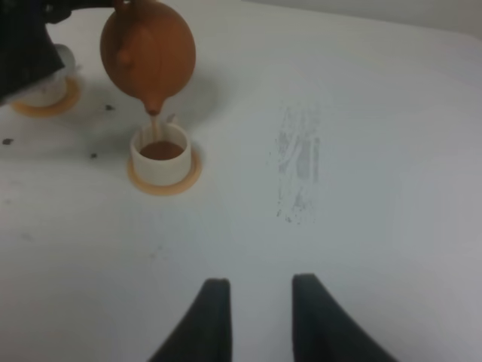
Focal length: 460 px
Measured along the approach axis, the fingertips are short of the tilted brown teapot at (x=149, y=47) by 27.1 centimetres.
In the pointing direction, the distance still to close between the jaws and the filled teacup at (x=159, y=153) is 33.3 centimetres.
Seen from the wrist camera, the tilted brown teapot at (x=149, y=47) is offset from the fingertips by 6.6 centimetres to the left.
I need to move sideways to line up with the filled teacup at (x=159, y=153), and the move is 7.5 centimetres to the left.
